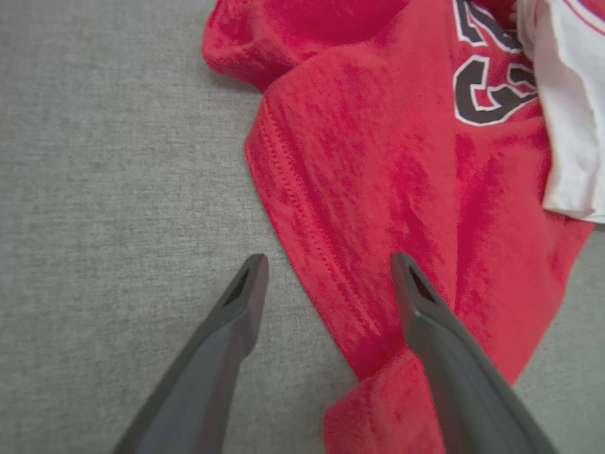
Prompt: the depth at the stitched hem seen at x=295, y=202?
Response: about 12.5 cm

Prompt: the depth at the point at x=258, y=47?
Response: about 12.7 cm

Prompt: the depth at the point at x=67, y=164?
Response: about 11.8 cm

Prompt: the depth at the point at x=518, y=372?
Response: about 11.7 cm

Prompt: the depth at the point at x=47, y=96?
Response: about 12.6 cm

